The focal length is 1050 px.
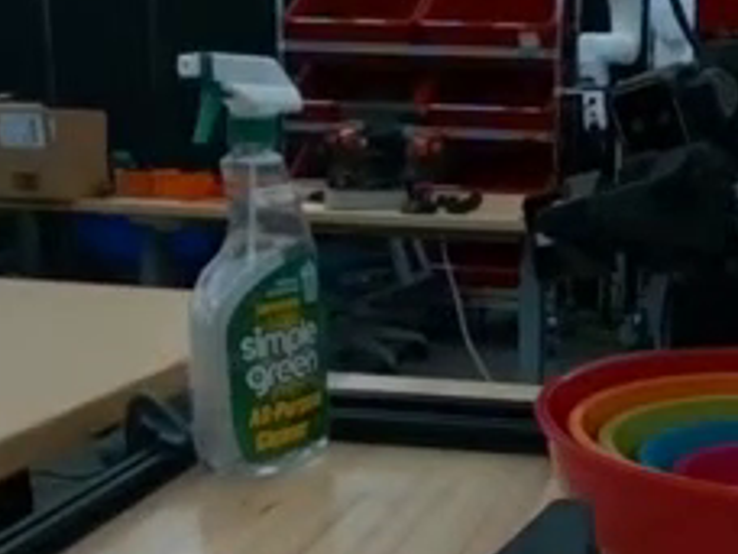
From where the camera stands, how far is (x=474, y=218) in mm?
2747

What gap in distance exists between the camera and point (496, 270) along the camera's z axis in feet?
11.280

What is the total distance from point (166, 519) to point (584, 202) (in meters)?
0.326

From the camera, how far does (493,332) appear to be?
3.526 metres

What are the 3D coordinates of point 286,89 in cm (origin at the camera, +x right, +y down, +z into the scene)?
(-4.9, -12.4, 74.8)

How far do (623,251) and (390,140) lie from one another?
2.777m

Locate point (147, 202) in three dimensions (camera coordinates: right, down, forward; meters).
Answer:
(-0.548, -0.185, 2.967)

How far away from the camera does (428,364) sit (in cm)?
347.2

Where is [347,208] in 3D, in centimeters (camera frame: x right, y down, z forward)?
(-4.1, -18.3, 301.3)

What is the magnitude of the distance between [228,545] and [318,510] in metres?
0.069

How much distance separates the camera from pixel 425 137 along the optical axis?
3.434 meters

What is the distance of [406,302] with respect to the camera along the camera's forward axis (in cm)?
353.6

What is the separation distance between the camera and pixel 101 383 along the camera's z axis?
848 millimetres

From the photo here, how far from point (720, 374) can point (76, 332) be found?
24.95 inches

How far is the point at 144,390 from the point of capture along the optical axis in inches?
33.81

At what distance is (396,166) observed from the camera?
10.883ft

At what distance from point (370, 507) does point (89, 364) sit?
33.0 centimetres

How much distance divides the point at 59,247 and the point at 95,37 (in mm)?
1498
